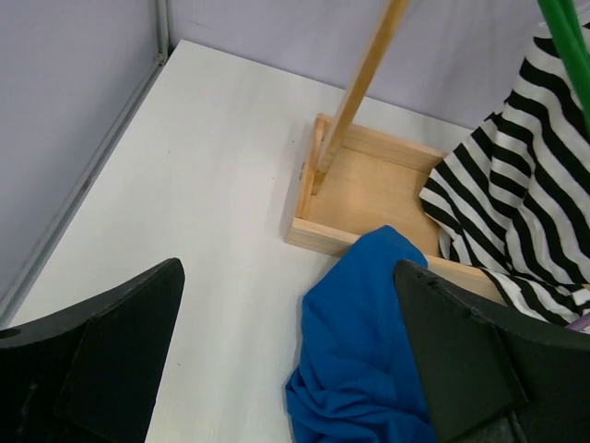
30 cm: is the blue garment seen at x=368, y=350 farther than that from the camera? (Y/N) Y.
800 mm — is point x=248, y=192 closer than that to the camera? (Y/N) Y.
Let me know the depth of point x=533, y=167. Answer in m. About 0.525 m.
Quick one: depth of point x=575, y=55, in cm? About 18.3 cm.
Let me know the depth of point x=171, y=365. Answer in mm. About 419 mm.
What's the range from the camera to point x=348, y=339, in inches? About 17.9 in.
